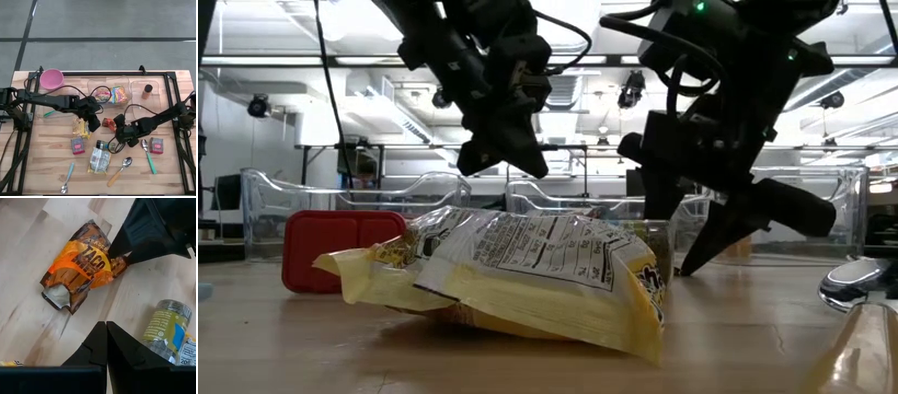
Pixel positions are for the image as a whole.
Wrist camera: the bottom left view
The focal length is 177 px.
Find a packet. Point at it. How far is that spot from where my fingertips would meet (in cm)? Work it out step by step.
Where the fingertips would meet: pixel (106, 328), depth ≈ 11.0 cm
Packet: pixel (79, 271), depth ≈ 18.6 cm
Forward = object depth - fingertip depth = 18.6 - 11.0 = 7.6 cm
Right of the fingertips ≈ -2.1 cm
Down from the fingertips ≈ -4.6 cm
Distance = √(forward² + right² + down²) = √(7.6² + (-2.1)² + (-4.6)²) = 9.1 cm
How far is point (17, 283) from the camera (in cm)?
18.3
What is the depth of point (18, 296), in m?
0.181
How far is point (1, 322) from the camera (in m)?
0.171
